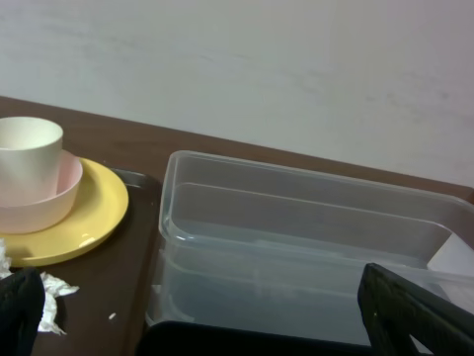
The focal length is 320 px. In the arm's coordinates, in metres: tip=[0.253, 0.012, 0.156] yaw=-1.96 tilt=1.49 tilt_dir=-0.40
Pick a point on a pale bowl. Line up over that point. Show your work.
Pale bowl: at (18, 218)
Going straight down, the gripper lands: below the image
Offset right in the image ~ -0.146 m
Offset up in the image ~ 0.171 m
Image right, in the arm's axes = (cos(yaw), sin(yaw)) = (cos(-1.96), sin(-1.96)) = (-0.379, -0.925)
Image up, in the arm's axes = (-sin(yaw), cos(yaw)) = (0.925, -0.379)
Move = offset right * image right + offset up * image up = -0.146 * (-0.379, -0.925) + 0.171 * (0.925, -0.379) = (0.214, 0.070) m
New position = tip + move = (0.253, 0.012) + (0.214, 0.070) = (0.467, 0.082) m
Length of the move = sqrt(0.214**2 + 0.070**2) = 0.225 m
Lined up to begin with (within 0.02 m)? 0.225 >= 0.02, so no
